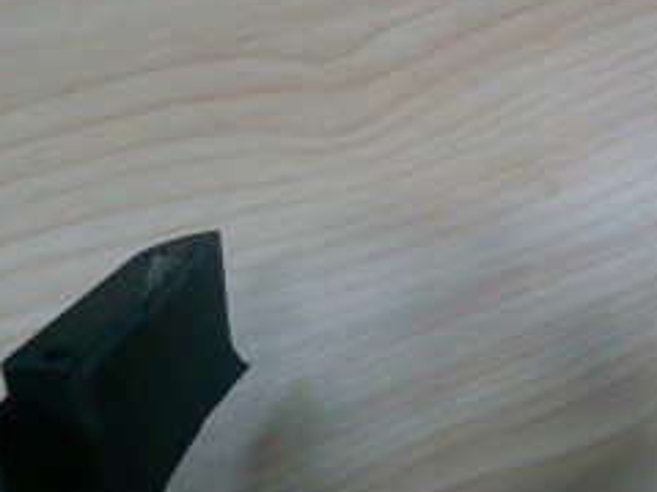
Is the camera closer to the spot at (x=529, y=50) than to the spot at (x=199, y=311)? True or false? false
I need to know which is nearer the camera, the spot at (x=262, y=78) or the spot at (x=166, y=369). The spot at (x=166, y=369), by the look of it.
What's the range from the camera to the spot at (x=116, y=421)? A rough figure will do. Roughly 3 inches from the viewpoint.
